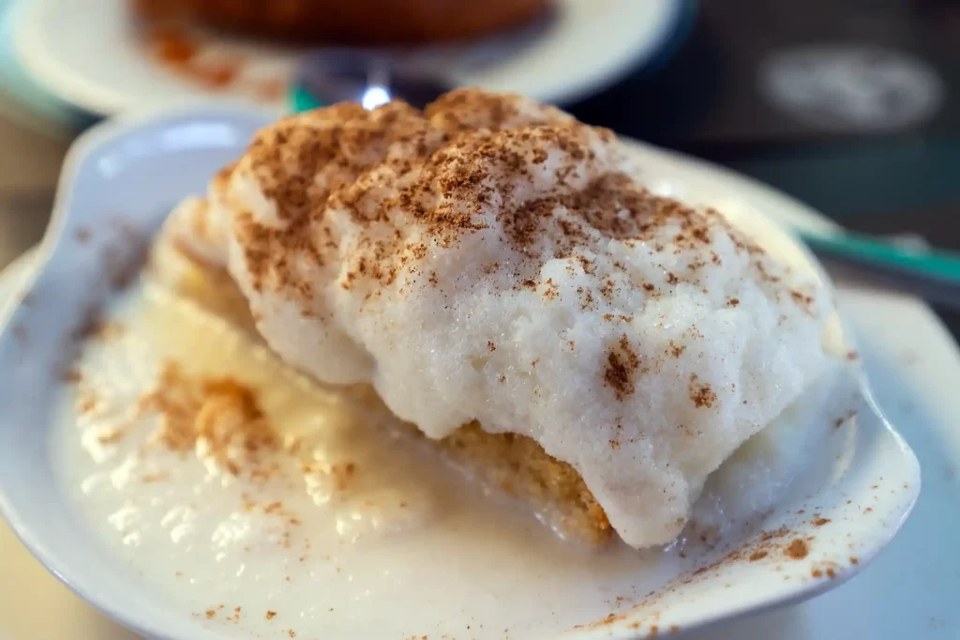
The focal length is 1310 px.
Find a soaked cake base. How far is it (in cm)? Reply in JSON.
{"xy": [461, 446], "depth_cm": 18.7}
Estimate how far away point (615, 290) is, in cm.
16.8
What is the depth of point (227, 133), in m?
0.237
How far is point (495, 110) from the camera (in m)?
0.194
